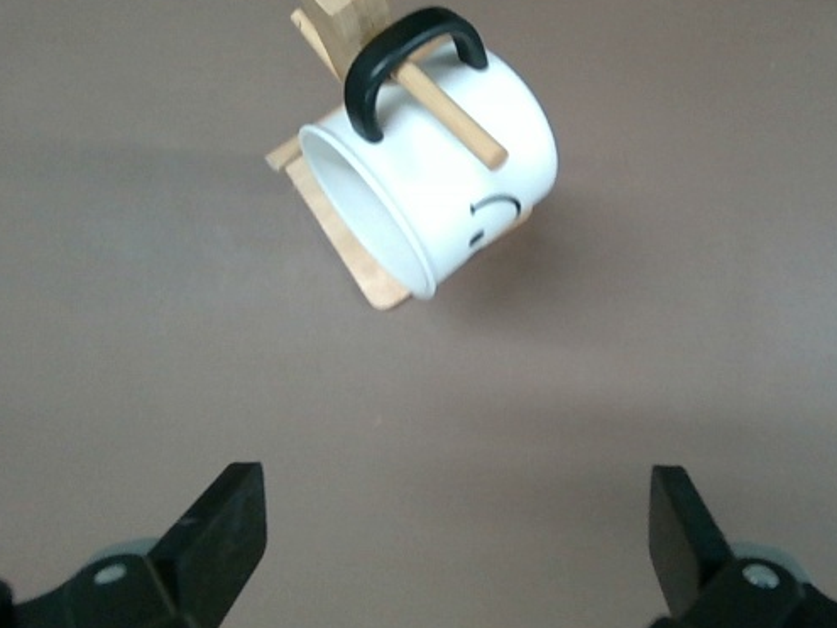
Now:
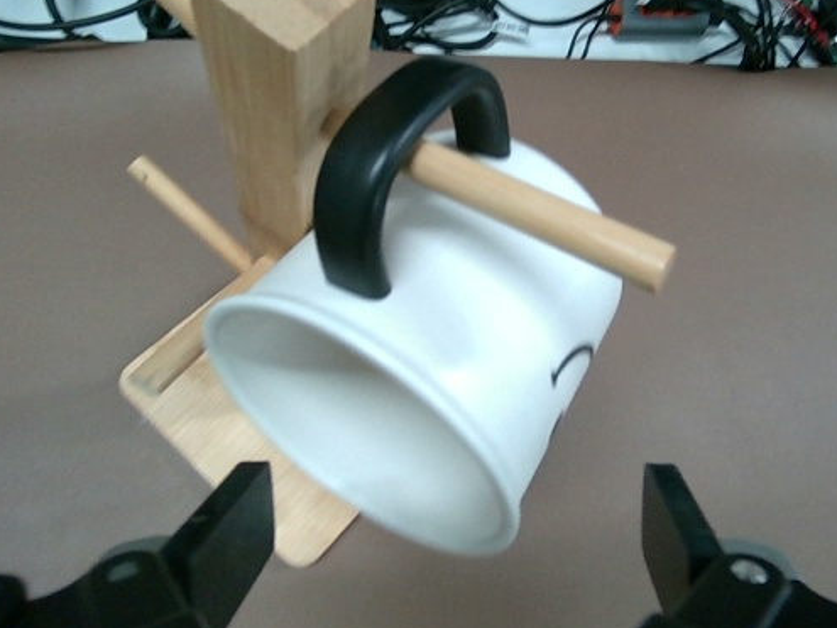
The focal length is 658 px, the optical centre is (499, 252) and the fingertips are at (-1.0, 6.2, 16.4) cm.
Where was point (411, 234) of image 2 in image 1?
[406, 108]
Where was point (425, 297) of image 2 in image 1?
[400, 147]
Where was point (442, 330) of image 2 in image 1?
[404, 166]
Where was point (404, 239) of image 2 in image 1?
[400, 111]
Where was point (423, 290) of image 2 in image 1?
[400, 143]
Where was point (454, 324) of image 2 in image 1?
[412, 163]
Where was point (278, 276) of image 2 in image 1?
[330, 122]
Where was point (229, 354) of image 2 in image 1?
[313, 156]
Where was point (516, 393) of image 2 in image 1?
[442, 212]
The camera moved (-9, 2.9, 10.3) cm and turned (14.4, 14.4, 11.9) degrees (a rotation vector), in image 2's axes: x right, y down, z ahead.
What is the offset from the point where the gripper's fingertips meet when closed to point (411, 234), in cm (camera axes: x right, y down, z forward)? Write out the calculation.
In image 1: (406, 108)
Lens distortion: small
Without the rotation = (406, 108) rotated by (-14.4, -14.4, -11.9) degrees = (219, 312)
Shift in x = 219 - 411 = -192 px
Pixels from centre = 219 - 499 = -280 px
Depth = (focal length * move right - pixels from centre * move ahead) / shift = (658 * (-9) - (-280) * 10.3) / (-192) = (-5922 - (-2884)) / (-192) = -3038 / (-192) = 15.8 cm
Right of the camera = (x - centre x) * depth / focal length = (411 - 499) * 15.8 / 658 = -2.1 cm
Down from the camera = (y - centre y) * depth / focal length = (234 - 252) * 15.8 / 658 = -0.4 cm
Offset = (right, down, depth) - fingertips = (-2.1, -0.4, 15.8) - (-1.0, 6.2, 16.4) = (-1.1, -6.6, -0.6) cm
If I closed now, would that point be between the fingertips? no
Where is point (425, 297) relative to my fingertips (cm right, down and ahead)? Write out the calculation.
In image 1: (400, 147)
Lens distortion: small
Without the rotation = (400, 147) rotated by (-14.4, -14.4, -11.9) degrees = (218, 354)
Shift in x = 218 - 425 = -207 px
Pixels from centre = 218 - 499 = -281 px
Depth = (focal length * move right - pixels from centre * move ahead) / shift = (658 * (-9) - (-281) * 10.3) / (-207) = (-5922 - (-2894.3)) / (-207) = -3027.7 / (-207) = 14.6 cm
Right of the camera = (x - centre x) * depth / focal length = (425 - 499) * 14.6 / 658 = -1.6 cm
Down from the camera = (y - centre y) * depth / focal length = (297 - 252) * 14.6 / 658 = 1.0 cm
Offset = (right, down, depth) - fingertips = (-1.6, 1.0, 14.6) - (-1.0, 6.2, 16.4) = (-0.6, -5.2, -1.8) cm
If I closed now, would that point be between the fingertips? no
